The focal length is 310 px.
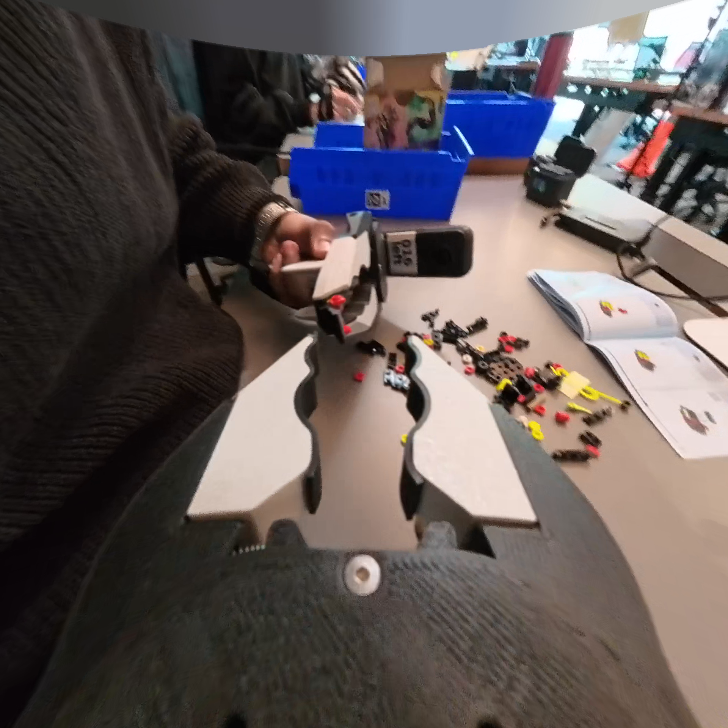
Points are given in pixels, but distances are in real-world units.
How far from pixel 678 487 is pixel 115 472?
1.214 ft

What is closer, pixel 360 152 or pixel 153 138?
pixel 153 138

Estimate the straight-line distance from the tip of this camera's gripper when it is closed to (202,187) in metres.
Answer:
0.275

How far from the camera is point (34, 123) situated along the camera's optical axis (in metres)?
0.127

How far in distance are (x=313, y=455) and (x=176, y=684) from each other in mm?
42

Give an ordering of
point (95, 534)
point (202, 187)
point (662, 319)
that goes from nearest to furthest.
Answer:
point (95, 534) < point (202, 187) < point (662, 319)

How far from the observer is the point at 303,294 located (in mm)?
269

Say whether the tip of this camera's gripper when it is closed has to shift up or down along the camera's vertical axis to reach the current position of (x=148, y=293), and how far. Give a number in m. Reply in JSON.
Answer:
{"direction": "up", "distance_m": 0.041}

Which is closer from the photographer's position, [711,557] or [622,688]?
[622,688]

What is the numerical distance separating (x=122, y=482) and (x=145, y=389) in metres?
0.055

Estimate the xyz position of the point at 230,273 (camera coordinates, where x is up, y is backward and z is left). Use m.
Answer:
(0.129, -0.436, 0.191)

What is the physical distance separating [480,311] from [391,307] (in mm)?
105

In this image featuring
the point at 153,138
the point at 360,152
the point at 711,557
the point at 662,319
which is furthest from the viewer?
the point at 360,152

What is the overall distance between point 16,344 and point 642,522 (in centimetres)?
34.8

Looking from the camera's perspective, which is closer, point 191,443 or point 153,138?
point 191,443

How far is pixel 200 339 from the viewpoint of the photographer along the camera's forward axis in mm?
256

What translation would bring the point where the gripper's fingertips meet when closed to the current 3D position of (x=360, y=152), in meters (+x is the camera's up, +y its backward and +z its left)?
(0.309, -0.315, 0.006)

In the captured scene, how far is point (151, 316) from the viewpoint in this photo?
0.242 m

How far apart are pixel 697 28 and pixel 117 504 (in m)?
5.272

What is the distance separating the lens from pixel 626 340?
0.321m

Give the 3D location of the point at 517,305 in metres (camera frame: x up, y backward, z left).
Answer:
(0.070, -0.369, -0.185)

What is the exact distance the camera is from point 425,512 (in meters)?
0.073

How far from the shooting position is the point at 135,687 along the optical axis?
0.039m

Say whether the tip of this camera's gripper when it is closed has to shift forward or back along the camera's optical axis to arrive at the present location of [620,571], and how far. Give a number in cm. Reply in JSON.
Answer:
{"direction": "back", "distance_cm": 9.8}

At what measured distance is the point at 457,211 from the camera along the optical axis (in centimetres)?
57.7

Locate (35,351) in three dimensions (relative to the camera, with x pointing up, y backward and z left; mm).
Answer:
(5, -128, 138)

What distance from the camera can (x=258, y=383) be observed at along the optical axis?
100mm
